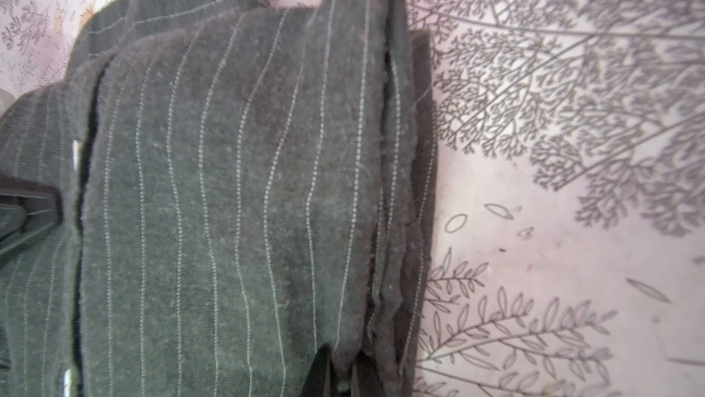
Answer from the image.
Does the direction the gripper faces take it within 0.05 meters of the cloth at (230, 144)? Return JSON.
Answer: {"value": false}
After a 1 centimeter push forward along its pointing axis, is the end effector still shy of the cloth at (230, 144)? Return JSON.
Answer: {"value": true}
